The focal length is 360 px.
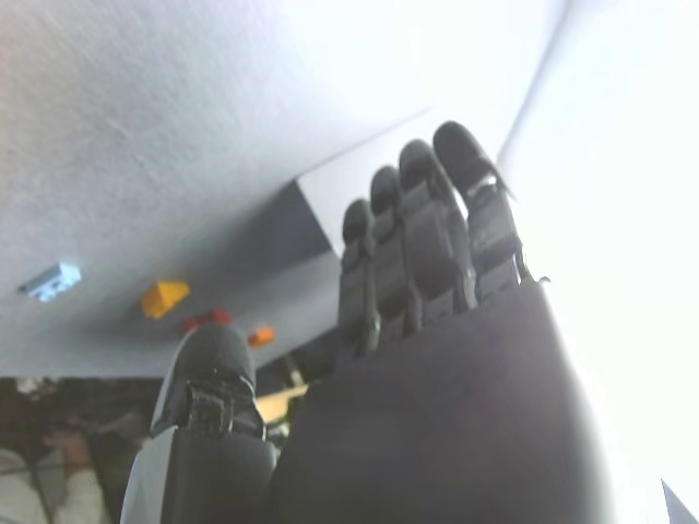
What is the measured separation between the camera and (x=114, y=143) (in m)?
0.195

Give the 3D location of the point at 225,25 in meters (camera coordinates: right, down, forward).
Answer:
(-0.071, -0.122, 0.171)

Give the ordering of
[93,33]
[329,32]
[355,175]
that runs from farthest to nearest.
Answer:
[355,175], [329,32], [93,33]

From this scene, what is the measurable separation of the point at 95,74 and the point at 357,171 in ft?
0.578

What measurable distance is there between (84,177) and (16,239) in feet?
0.215

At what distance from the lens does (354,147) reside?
0.989ft

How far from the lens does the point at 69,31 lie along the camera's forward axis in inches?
5.57

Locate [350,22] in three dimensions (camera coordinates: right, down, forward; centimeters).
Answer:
(-1.3, -14.6, 20.3)

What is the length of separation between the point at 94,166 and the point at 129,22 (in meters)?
0.086

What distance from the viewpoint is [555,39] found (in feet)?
1.021

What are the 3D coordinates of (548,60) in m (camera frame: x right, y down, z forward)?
(0.163, -0.203, 0.332)

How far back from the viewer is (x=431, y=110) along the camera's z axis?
1.011 ft

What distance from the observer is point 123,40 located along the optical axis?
0.508 ft

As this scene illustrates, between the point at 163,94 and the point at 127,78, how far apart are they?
0.018 metres

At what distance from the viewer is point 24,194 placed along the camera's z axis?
0.193m

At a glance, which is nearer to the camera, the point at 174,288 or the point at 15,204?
the point at 15,204

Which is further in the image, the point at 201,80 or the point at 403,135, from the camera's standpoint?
the point at 403,135

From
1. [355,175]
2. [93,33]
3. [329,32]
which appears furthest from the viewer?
[355,175]

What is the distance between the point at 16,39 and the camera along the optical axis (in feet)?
0.441

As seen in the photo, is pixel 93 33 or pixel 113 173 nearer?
pixel 93 33

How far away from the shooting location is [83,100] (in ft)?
0.549

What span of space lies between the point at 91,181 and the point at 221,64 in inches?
4.09

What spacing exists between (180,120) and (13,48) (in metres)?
0.075
